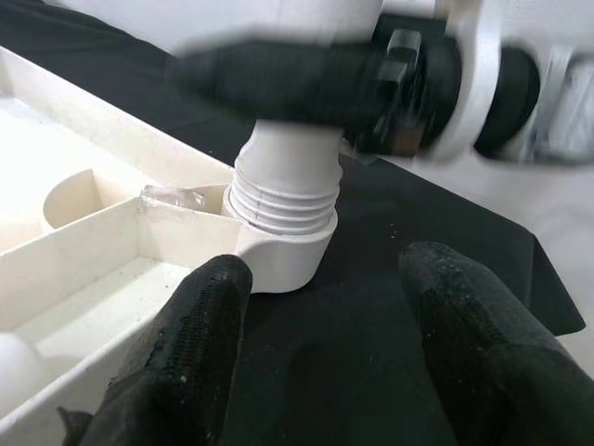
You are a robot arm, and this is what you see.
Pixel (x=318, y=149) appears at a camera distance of 0.157 m.
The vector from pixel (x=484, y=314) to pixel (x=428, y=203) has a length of 0.298 m.
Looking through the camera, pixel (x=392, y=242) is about 0.284 m away.
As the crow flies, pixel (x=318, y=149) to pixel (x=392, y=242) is 0.148 m.
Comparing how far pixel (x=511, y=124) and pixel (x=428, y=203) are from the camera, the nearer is pixel (x=511, y=124).
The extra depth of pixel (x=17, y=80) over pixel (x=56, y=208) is 0.103 m.
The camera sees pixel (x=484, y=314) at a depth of 0.065 m.
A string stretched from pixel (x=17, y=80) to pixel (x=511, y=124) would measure 0.335 m.
